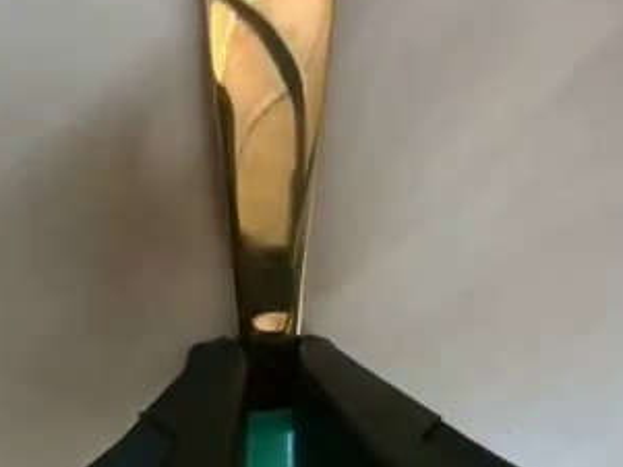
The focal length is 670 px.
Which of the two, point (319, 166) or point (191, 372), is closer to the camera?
point (191, 372)

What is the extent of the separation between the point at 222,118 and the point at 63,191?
28mm

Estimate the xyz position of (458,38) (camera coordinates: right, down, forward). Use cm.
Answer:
(2.6, -3.6, 13.2)

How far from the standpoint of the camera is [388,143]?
5.04 inches

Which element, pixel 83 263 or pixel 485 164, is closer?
pixel 83 263

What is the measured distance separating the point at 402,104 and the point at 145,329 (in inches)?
2.44

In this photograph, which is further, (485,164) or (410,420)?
(485,164)

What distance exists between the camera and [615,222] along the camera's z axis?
0.152m

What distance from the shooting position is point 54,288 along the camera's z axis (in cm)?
10.5

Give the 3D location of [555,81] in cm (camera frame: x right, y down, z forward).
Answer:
(4.6, -2.9, 14.2)

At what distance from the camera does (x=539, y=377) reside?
0.149 metres

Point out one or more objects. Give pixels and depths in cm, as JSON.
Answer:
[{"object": "gold blade", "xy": [270, 120], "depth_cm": 10.9}]

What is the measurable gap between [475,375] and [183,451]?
0.293 feet

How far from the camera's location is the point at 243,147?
4.25 inches

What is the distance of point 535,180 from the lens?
0.467ft

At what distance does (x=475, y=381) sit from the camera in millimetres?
142

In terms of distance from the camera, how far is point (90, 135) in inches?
4.13
